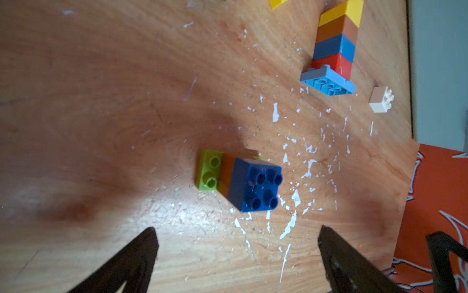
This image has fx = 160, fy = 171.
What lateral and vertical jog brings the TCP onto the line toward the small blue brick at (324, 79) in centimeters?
9.7 right; 6.3 up

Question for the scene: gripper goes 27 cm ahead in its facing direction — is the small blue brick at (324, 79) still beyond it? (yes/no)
no

